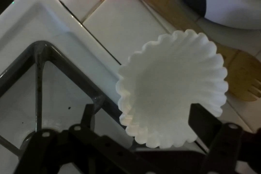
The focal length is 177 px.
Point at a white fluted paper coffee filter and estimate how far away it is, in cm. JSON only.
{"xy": [171, 82], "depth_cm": 27.1}
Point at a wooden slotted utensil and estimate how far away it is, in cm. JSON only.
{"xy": [243, 75], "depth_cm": 28.2}
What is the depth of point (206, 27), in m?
0.260
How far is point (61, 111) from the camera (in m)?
0.284
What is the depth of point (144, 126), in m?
0.244
